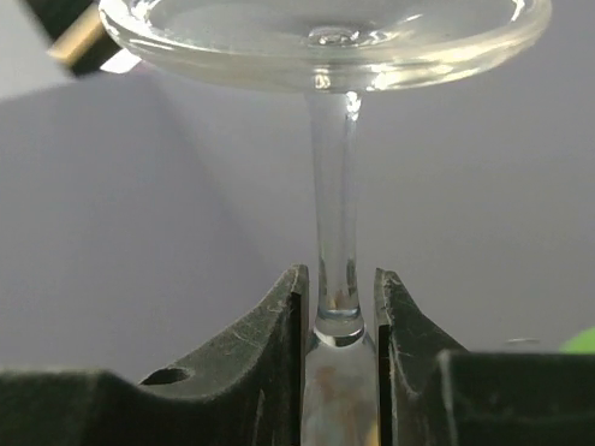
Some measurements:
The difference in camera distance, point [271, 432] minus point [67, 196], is -765 mm.
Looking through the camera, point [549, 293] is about 671 mm away.
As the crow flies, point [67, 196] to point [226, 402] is 864 mm.
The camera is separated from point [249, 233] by 1036 mm.
